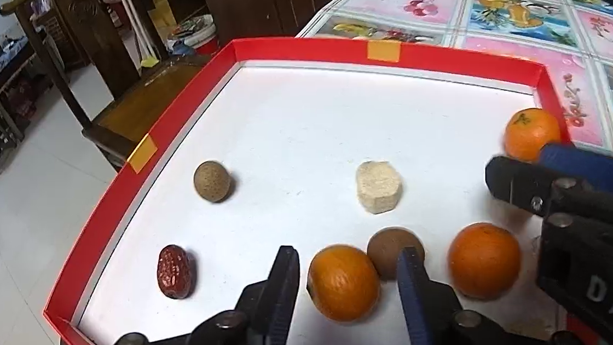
The orange at x=344, y=282, compared to the brown round fruit at x=210, y=176, appears on the right side in the image.
the brown round fruit at x=210, y=176 is the destination; in depth from the camera, the orange at x=344, y=282 goes farther
the on-screen vertical direction for getting the brown round fruit at x=210, y=176 to the orange at x=344, y=282 is down
